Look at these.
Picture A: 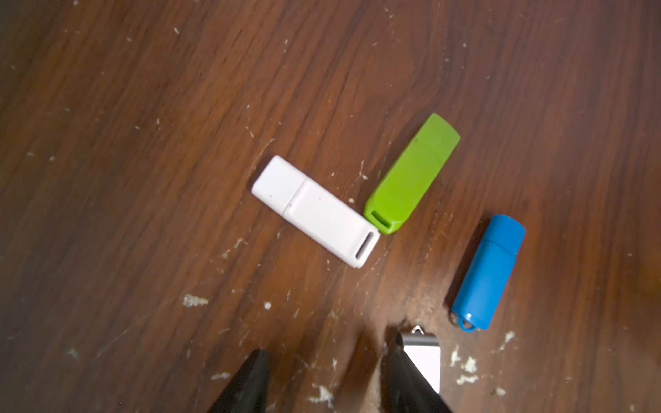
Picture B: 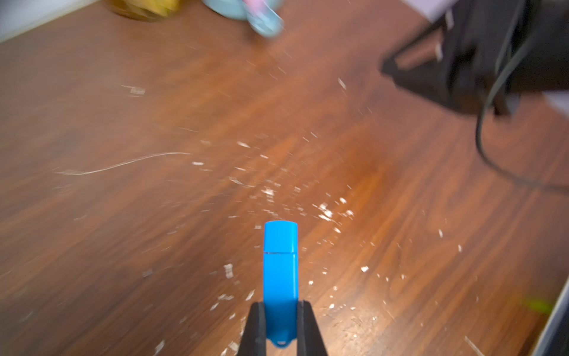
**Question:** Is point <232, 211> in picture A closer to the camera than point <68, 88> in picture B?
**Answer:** Yes

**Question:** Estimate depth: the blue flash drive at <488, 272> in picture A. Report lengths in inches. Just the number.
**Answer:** 4.3

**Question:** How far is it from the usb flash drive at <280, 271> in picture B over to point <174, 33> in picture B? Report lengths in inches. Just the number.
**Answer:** 14.5

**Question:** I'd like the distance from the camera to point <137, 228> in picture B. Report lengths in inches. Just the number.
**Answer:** 8.2

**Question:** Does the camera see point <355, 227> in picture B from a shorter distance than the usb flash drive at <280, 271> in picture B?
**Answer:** No

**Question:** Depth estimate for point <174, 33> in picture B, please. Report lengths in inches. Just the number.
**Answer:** 11.8

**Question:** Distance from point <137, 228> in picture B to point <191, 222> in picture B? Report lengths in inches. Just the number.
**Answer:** 2.2

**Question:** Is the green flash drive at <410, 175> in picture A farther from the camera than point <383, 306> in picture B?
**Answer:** No

